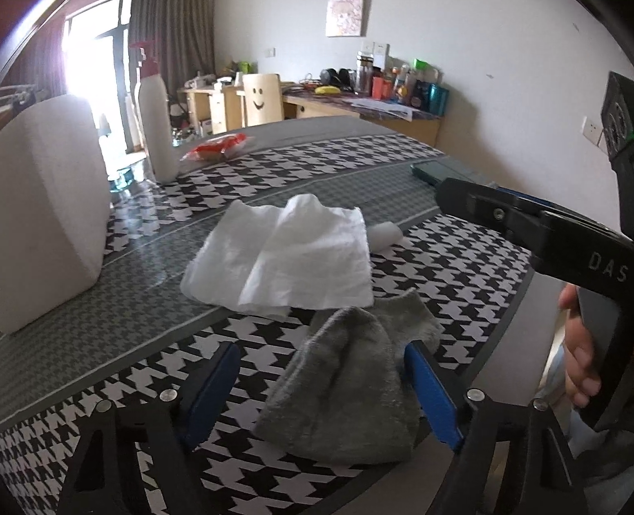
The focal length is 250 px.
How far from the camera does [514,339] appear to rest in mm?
139

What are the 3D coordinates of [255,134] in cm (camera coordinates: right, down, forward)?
(-11.1, -22.5, 41.3)

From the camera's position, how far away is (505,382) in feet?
0.379

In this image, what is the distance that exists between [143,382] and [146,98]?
289 millimetres

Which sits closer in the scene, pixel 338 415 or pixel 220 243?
pixel 338 415

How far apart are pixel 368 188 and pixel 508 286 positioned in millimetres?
180

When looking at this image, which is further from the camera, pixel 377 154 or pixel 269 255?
pixel 377 154

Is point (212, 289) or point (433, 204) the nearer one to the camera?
point (212, 289)

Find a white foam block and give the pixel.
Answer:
(41, 219)

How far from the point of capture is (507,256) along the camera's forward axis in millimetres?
210

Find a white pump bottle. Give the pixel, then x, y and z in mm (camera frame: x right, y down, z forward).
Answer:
(155, 118), at (-187, -167, 216)

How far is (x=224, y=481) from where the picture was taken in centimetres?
7.6

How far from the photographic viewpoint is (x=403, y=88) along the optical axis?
888 mm

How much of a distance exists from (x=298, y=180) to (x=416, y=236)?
144mm

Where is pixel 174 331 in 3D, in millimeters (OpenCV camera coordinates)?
(-90, 45, 134)

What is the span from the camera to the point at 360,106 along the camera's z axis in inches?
28.19

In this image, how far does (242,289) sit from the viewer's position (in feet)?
0.516

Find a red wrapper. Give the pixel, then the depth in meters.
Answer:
(215,148), 0.308 meters

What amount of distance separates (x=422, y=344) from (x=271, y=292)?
0.089m

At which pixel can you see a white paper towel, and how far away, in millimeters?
(287,257), 165 millimeters

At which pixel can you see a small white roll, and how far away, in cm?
[384, 235], 19.6 cm

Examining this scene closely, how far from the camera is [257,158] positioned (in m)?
0.326

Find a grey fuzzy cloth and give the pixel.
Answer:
[352,383]
